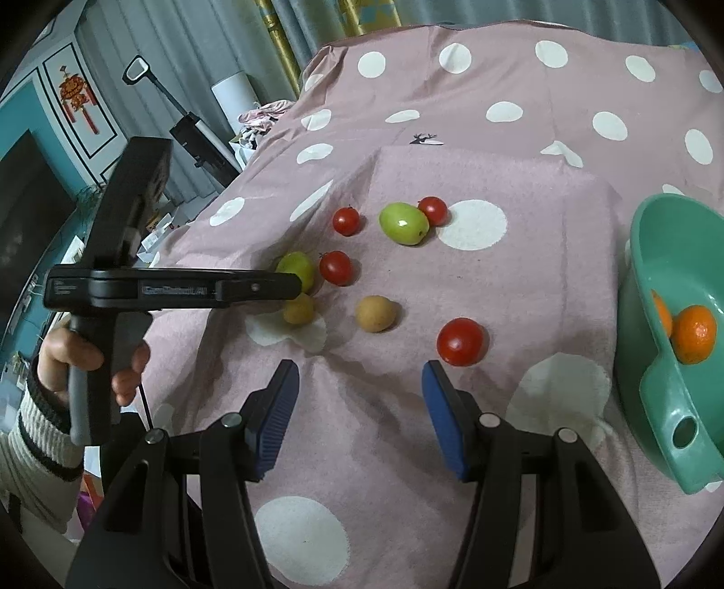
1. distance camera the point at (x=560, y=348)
roughly 0.129 metres
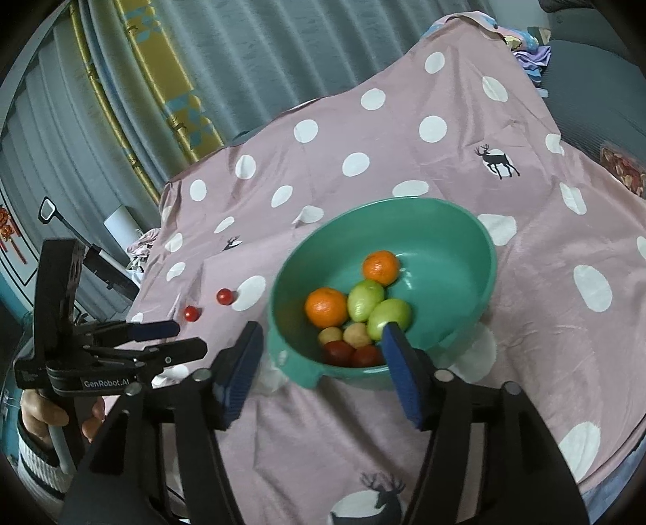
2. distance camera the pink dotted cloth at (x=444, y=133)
roughly 0.432 metres
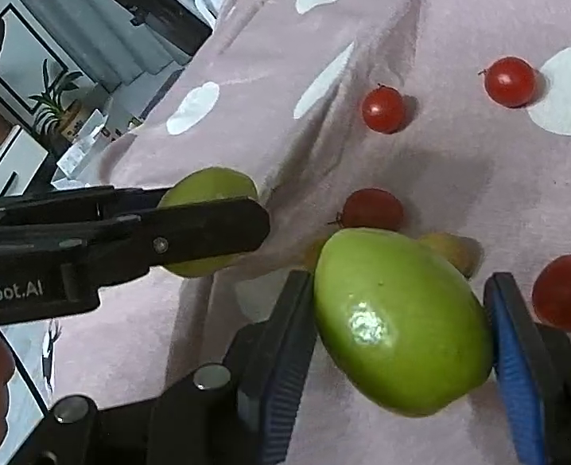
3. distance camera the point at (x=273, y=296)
roughly 0.238 metres
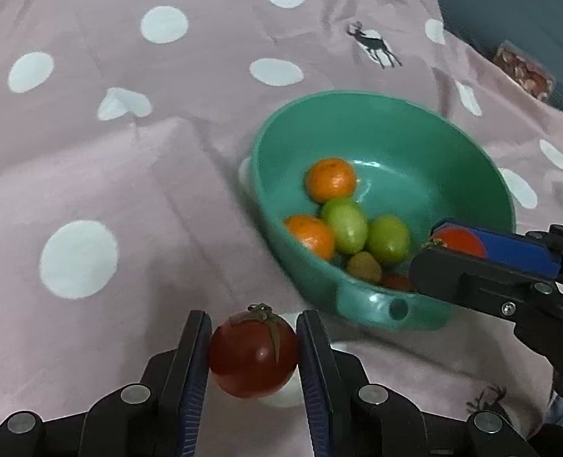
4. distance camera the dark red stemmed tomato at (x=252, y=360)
roughly 0.103 metres
